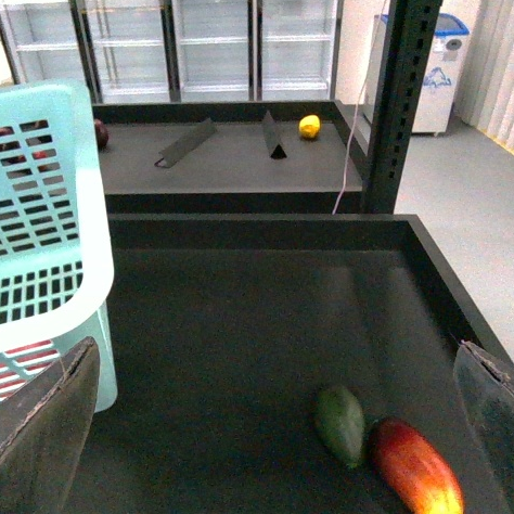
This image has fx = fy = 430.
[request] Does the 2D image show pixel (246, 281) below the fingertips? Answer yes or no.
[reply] No.
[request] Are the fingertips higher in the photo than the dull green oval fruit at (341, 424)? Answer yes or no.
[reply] Yes.
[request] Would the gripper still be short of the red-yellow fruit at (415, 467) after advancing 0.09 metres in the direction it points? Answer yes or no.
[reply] yes
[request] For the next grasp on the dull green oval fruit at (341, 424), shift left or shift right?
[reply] Right, judging by the image.
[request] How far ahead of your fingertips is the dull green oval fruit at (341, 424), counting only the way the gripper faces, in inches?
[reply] 9.8 inches ahead.
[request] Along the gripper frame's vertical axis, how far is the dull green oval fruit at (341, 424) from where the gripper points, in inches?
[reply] Go 13.1 inches down.
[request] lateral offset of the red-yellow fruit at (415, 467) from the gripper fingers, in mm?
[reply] Maybe 167 millimetres to the right.
